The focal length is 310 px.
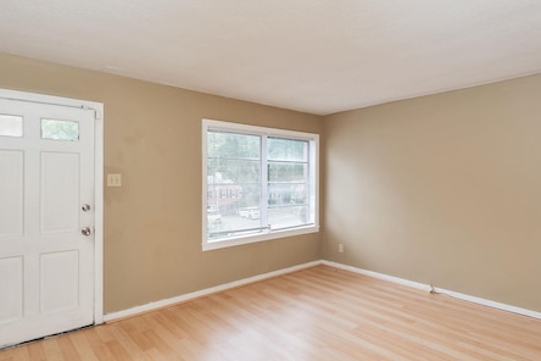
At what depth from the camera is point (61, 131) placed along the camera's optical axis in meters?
2.96

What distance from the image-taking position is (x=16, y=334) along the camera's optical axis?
2701 mm

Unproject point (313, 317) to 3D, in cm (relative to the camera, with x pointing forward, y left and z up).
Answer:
(316, -45, -141)

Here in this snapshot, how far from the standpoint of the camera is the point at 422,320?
3031mm

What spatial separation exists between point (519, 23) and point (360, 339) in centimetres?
269

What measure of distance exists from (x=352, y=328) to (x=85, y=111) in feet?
10.7

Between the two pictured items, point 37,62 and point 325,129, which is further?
point 325,129

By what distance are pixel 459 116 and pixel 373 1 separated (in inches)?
94.9

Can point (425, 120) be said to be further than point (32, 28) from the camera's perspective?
Yes

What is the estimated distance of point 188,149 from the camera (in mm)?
3718

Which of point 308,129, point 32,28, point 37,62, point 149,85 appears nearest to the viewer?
point 32,28

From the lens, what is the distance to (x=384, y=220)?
170 inches

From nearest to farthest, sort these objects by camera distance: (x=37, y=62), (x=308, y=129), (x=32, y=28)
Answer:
(x=32, y=28) → (x=37, y=62) → (x=308, y=129)

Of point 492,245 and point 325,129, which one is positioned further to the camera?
point 325,129

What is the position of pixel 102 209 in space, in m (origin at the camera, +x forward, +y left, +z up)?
(3.13, 1.62, -0.28)

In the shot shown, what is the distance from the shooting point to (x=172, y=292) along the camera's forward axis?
357 cm

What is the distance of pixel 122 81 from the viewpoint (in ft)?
10.8

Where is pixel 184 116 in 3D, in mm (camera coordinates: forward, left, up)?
(3693, 974, 727)

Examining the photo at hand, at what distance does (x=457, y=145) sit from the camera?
11.9 ft

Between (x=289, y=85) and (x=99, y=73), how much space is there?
191 cm

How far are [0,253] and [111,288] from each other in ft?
3.08

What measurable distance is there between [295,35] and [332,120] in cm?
288

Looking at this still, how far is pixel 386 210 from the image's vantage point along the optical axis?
4288 mm
